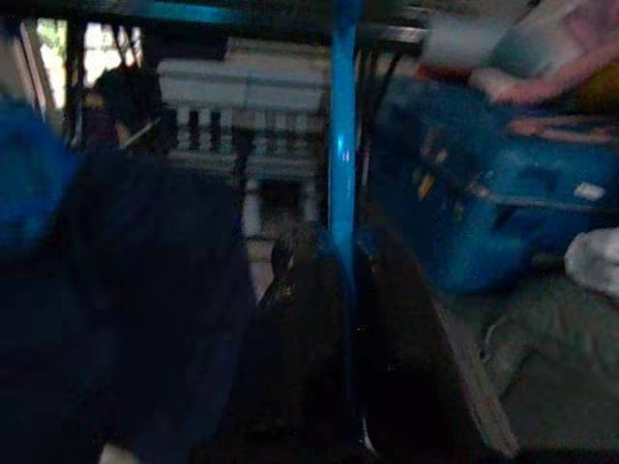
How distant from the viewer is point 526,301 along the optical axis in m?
0.513

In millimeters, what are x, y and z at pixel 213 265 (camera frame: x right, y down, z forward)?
(-89, 34, 357)

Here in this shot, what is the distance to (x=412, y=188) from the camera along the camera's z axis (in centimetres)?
70.3

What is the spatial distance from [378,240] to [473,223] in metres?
0.528

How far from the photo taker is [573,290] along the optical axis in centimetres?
48.3

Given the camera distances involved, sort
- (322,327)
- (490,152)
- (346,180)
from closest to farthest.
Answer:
(322,327) < (346,180) < (490,152)

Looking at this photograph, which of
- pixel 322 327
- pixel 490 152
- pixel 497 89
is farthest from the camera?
pixel 497 89

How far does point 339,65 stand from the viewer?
9.4cm

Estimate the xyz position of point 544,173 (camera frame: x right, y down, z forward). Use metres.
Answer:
(0.311, -0.073, 0.524)

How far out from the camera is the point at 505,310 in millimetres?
536

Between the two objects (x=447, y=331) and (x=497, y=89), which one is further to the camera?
(x=497, y=89)

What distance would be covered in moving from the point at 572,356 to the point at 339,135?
1.618 feet

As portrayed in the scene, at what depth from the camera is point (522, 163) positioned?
0.515 metres

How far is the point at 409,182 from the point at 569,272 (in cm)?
29.3

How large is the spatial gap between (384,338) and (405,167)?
704 mm

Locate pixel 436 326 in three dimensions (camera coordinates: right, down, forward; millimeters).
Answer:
(20, 15, 61)

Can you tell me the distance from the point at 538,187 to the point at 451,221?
12.3cm

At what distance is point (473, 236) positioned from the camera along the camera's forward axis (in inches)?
22.54

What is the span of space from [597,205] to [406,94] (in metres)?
0.387

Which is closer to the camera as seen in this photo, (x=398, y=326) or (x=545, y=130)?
(x=398, y=326)

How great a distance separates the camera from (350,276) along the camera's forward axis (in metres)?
0.086

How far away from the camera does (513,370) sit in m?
0.548

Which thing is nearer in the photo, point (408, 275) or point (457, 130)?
point (408, 275)
